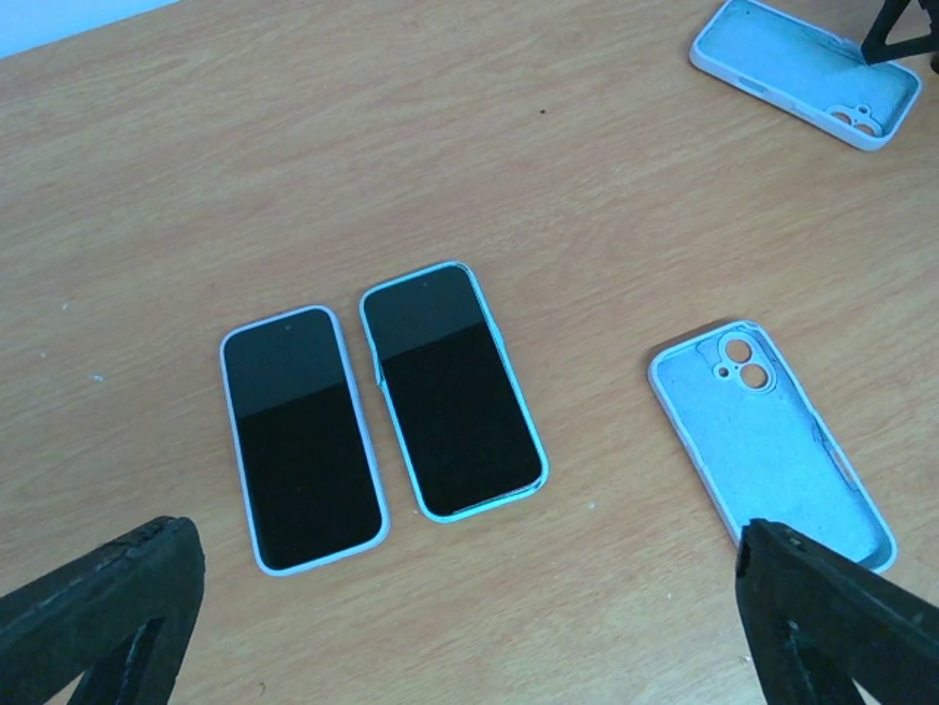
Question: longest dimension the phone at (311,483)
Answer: around 15.1 centimetres

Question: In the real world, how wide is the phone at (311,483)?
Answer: around 7.6 centimetres

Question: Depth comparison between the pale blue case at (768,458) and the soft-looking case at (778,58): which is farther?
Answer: the soft-looking case

